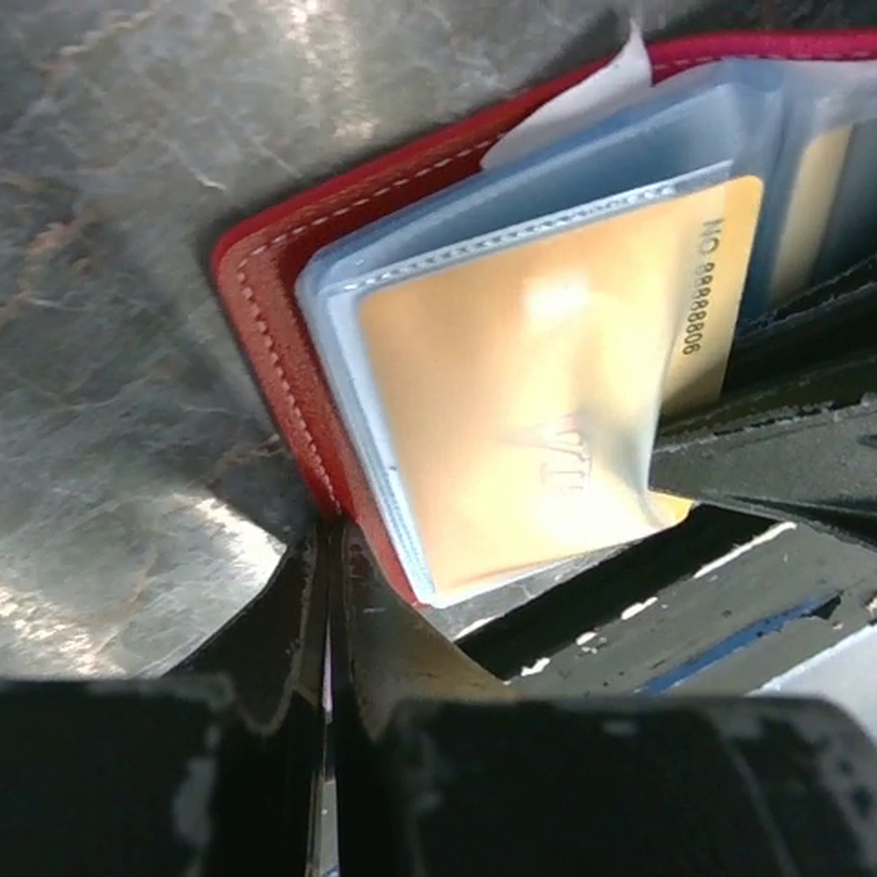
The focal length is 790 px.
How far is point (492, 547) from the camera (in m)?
0.15
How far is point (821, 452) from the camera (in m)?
0.11
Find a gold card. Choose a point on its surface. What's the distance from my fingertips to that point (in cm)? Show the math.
Where the fingertips would meet: pixel (329, 539), depth ≈ 14.9 cm
Gold card: pixel (517, 342), depth ≈ 11.3 cm
Ahead = object depth − fingertip depth = 11.3 − 14.9 = -3.6 cm
Right of the fingertips ≈ 2.7 cm
Down from the fingertips ≈ -3.3 cm
Distance = √(ahead² + right² + down²) = √((-3.6)² + 2.7² + (-3.3)²) = 5.6 cm
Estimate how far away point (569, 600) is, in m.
0.22
